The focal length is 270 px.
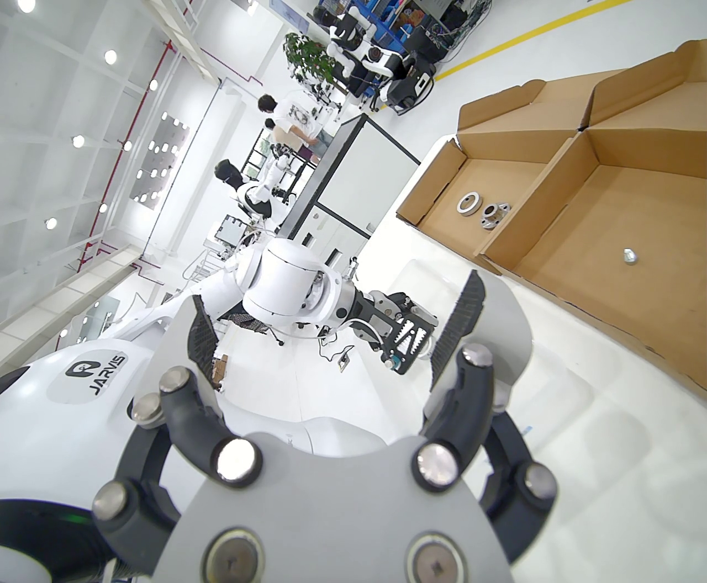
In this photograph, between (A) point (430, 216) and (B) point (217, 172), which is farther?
(B) point (217, 172)

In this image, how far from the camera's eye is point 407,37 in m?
3.153

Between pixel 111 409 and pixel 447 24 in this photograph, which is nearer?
pixel 111 409

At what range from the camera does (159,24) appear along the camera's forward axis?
3379 millimetres

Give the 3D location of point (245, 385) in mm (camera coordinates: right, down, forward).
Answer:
(-1288, 1394, 3675)

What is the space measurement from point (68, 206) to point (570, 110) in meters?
5.652

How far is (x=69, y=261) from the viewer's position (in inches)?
170.73

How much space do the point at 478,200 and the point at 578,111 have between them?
7.90 inches

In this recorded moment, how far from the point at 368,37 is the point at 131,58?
3.383 metres

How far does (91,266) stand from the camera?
4.799 meters

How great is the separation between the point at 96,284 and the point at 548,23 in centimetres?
668.3

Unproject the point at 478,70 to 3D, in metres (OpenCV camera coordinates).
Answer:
(1.259, -1.920, 2.206)

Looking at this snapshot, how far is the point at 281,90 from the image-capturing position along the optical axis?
13.502 feet

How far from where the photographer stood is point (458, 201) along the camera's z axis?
0.581 meters

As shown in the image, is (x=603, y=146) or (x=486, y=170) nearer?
(x=603, y=146)

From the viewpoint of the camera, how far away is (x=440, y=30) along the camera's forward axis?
2.959 m

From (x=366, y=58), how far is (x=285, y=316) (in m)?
3.228

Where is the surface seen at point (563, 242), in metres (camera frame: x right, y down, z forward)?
(0.319, -0.061, 0.353)

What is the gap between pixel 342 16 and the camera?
2920 millimetres

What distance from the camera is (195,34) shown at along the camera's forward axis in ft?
12.664

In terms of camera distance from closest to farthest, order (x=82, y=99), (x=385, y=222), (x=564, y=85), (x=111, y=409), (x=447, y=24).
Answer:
(x=111, y=409) < (x=564, y=85) < (x=385, y=222) < (x=447, y=24) < (x=82, y=99)

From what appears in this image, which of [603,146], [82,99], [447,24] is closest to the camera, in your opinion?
[603,146]

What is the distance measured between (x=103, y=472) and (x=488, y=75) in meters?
3.026
